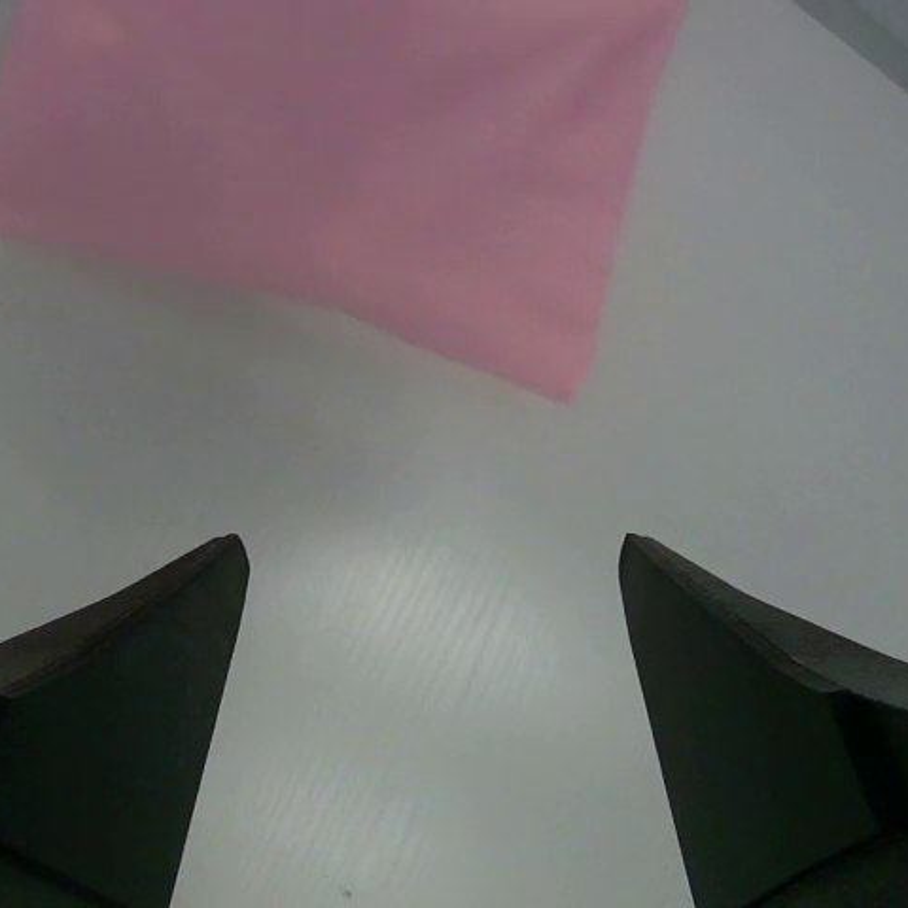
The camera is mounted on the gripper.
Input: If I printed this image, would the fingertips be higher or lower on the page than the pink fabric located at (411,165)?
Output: The fingertips are lower in the image.
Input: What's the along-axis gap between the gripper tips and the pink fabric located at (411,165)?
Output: Along the tool axis, the pink fabric located at (411,165) sits beyond the tool tip by 17.9 centimeters.
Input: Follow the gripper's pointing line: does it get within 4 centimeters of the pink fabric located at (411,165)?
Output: Yes.
